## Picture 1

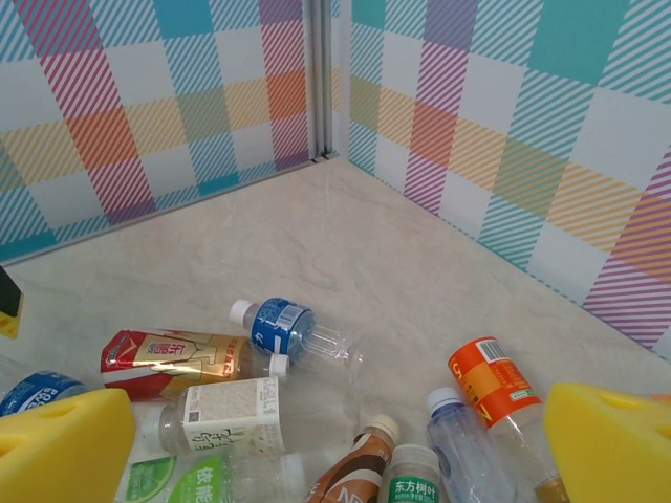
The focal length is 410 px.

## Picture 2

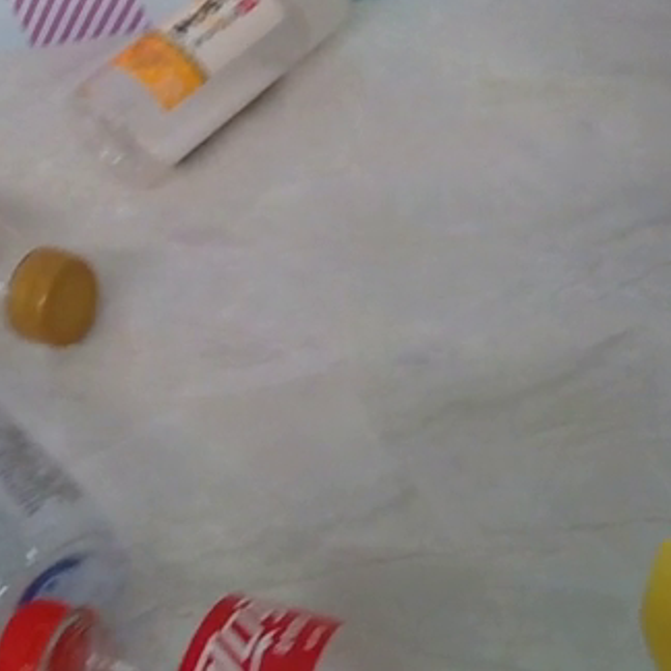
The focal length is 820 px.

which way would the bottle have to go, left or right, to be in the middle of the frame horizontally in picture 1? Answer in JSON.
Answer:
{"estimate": "left"}
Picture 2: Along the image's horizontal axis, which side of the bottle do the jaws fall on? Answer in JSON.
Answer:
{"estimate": "right"}
